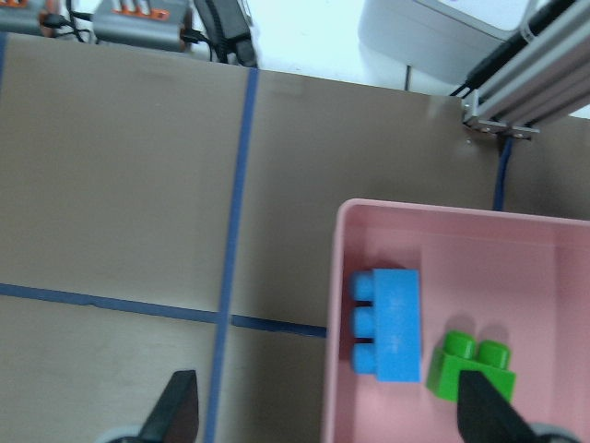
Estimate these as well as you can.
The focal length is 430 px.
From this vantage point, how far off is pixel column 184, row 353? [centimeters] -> 39.3 cm
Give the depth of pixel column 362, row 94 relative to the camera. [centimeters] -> 41.5 cm
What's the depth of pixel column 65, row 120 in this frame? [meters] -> 0.404 m
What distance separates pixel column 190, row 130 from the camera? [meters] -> 0.407 m
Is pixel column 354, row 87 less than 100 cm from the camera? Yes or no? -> yes
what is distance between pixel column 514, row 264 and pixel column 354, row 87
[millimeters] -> 228 mm
